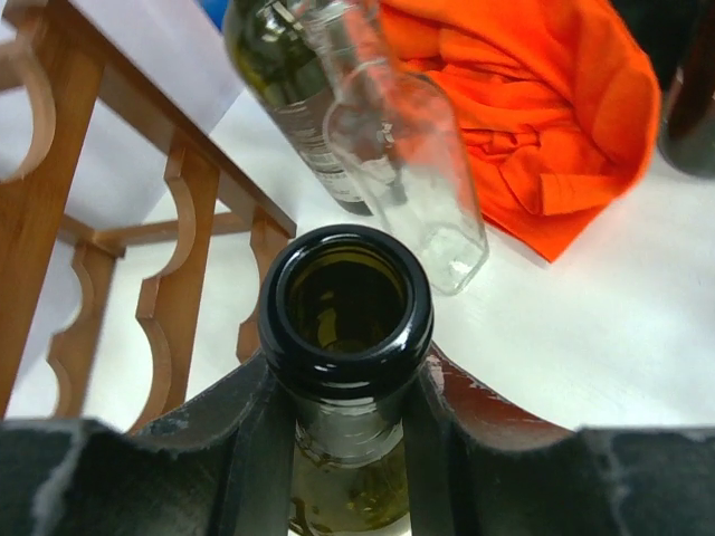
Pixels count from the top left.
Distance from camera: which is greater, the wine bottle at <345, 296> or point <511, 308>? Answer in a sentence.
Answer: Measured from the camera, the farther of the wine bottle at <345, 296> and point <511, 308> is point <511, 308>.
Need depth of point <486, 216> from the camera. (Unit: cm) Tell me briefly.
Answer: The photo places point <486, 216> at a depth of 38.5cm.
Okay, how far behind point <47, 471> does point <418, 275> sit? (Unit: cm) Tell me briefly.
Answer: The difference in camera distance, point <418, 275> minus point <47, 471>, is 6.8cm.
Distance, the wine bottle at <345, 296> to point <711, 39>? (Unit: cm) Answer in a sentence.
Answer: The distance from the wine bottle at <345, 296> to point <711, 39> is 27.9cm.
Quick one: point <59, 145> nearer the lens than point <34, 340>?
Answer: Yes.
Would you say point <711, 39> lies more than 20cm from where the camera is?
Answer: Yes.
